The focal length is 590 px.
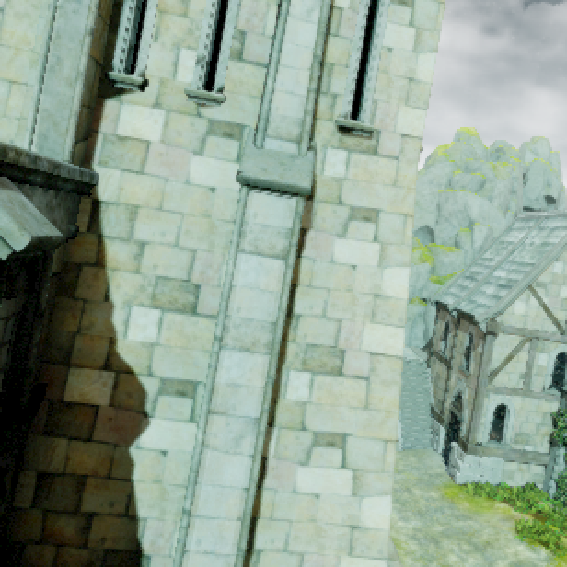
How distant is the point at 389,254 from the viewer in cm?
762

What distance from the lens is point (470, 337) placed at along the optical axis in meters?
28.8

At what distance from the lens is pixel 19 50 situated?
293 inches

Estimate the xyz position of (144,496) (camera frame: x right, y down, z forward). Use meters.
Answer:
(-1.60, 2.51, 7.61)

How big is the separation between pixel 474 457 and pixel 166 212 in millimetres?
23071

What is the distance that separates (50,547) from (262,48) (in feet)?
21.4

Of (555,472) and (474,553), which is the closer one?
(474,553)

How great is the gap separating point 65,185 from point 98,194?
2.90ft

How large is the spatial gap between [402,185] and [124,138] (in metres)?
3.56

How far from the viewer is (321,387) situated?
7628 mm

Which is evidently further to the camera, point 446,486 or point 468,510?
point 446,486

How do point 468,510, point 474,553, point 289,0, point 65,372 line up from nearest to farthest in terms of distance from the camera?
point 289,0 → point 65,372 → point 474,553 → point 468,510

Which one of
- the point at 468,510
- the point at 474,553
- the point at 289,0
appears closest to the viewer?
the point at 289,0

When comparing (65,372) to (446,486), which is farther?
(446,486)

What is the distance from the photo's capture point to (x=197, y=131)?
7547 mm

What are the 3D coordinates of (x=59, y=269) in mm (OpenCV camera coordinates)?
(-2603, -208, 7483)

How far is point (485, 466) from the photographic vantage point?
1039 inches

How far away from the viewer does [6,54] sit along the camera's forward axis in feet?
24.5

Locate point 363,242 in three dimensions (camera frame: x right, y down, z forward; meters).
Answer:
(1.08, -0.56, 7.61)

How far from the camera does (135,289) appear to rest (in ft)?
24.8

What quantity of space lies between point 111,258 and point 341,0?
4.39 m

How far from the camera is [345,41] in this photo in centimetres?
745

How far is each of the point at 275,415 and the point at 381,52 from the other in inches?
192
